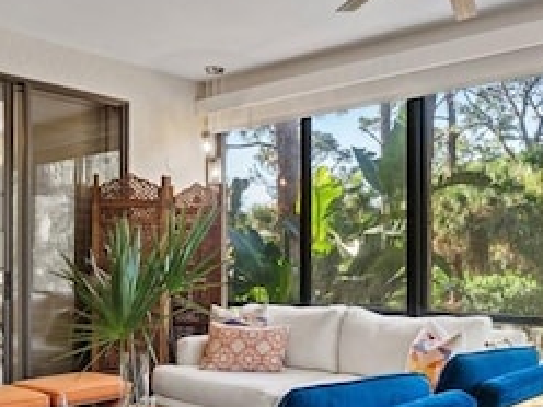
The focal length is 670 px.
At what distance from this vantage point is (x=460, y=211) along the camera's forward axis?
4.35 m

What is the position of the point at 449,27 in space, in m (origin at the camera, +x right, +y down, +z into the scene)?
(1.14, -1.11, 4.25)

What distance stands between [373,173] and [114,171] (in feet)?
6.47

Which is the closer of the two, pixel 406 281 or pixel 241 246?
pixel 406 281

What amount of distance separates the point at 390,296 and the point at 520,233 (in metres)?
1.09

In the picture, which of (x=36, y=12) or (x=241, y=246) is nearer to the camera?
(x=36, y=12)

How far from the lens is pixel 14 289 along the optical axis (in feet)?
15.8

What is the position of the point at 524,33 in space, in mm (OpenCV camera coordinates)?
(1449, -963, 3770)

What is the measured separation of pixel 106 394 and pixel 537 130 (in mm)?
3031

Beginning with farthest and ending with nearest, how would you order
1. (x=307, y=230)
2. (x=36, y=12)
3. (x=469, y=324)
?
(x=307, y=230) → (x=36, y=12) → (x=469, y=324)

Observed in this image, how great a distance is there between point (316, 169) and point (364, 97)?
785 mm

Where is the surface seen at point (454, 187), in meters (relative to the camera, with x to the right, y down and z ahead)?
(1.23, -0.11, 4.40)

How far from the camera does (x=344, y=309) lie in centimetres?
452

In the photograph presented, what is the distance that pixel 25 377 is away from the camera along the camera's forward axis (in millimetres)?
4777

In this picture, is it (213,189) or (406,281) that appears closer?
(406,281)

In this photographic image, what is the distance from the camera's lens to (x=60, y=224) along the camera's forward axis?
16.6 ft

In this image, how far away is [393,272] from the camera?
15.4ft

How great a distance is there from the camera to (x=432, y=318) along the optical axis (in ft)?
13.3

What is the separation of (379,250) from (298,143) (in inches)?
46.2

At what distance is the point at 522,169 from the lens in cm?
400

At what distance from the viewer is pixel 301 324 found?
460 centimetres

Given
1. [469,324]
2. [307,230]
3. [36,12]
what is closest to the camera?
[469,324]

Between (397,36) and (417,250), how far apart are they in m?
1.44
